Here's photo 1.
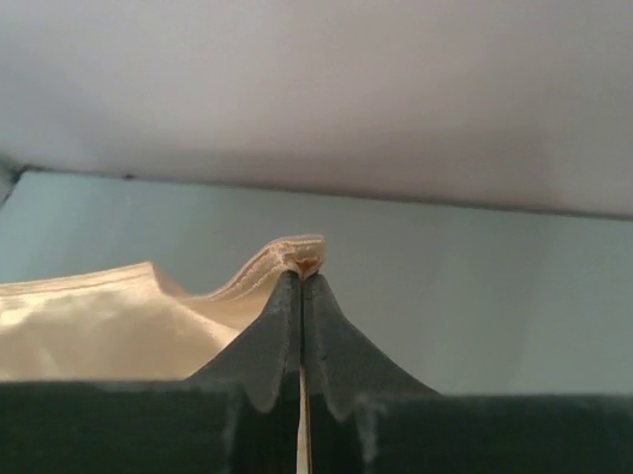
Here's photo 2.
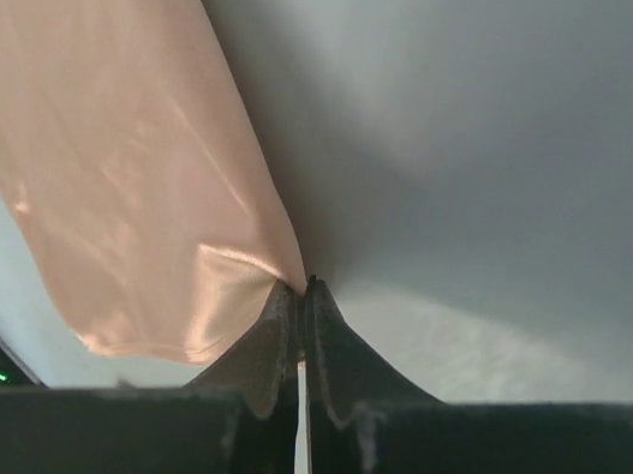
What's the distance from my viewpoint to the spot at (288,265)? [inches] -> 5.6 inches
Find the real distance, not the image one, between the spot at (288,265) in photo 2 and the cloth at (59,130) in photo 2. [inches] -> 5.0 inches
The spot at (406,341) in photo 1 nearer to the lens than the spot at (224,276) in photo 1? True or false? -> true
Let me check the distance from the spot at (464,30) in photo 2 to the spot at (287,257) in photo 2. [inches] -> 2.9 inches
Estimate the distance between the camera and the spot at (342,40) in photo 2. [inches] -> 4.4 inches
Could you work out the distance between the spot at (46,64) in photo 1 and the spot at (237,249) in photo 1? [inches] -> 10.0 inches
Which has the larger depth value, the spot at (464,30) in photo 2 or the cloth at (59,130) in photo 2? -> the cloth at (59,130) in photo 2
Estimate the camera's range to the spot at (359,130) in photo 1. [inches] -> 16.6 inches
